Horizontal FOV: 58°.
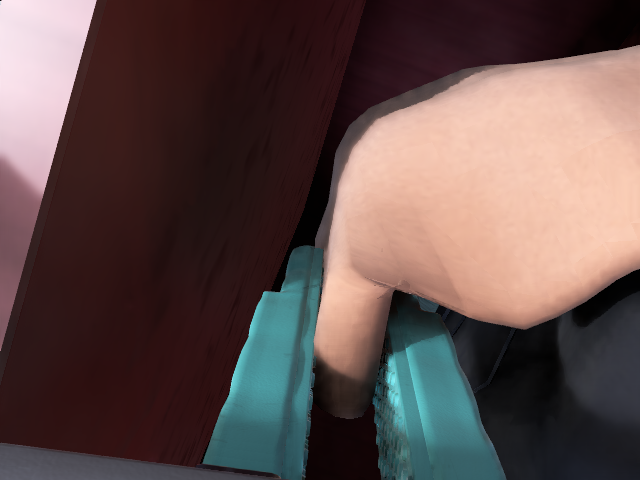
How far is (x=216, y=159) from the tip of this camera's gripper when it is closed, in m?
0.093

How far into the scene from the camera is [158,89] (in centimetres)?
16.1

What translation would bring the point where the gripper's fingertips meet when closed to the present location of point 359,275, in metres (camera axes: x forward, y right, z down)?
(-0.081, -0.001, -0.008)

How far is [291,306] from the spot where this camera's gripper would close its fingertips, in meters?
0.058

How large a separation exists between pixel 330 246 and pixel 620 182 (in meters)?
0.075

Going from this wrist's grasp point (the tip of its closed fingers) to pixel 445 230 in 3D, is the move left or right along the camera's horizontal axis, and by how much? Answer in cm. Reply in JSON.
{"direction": "right", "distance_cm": 2.3}

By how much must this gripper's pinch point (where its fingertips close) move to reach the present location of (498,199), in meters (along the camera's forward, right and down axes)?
(-0.062, 0.036, -0.025)

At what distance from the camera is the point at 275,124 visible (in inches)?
15.51

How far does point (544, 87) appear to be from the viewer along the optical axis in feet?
0.516

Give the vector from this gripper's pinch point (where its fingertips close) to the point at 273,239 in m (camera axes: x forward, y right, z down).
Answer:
(0.508, -0.066, -0.016)

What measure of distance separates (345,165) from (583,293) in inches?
3.01

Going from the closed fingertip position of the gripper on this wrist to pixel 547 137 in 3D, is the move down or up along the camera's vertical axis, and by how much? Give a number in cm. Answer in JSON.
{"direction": "up", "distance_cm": 4.1}

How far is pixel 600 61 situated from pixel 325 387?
121 millimetres

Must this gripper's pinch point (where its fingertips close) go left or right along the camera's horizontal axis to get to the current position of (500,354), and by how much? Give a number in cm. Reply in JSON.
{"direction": "right", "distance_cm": 5.9}

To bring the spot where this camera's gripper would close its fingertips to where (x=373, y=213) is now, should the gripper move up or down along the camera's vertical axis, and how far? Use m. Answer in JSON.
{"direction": "up", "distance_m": 0.022}

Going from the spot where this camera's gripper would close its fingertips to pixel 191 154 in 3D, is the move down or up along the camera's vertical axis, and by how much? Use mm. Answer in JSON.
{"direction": "up", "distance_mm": 47}

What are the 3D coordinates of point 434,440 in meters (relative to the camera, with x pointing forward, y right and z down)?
(0.104, 0.021, 0.036)

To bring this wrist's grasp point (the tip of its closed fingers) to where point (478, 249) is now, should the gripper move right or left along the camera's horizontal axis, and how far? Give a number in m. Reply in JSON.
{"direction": "right", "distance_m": 0.030}

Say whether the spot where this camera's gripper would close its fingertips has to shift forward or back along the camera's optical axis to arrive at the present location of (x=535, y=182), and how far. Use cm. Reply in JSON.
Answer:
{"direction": "back", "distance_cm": 6.4}

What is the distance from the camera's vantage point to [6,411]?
0.140 m
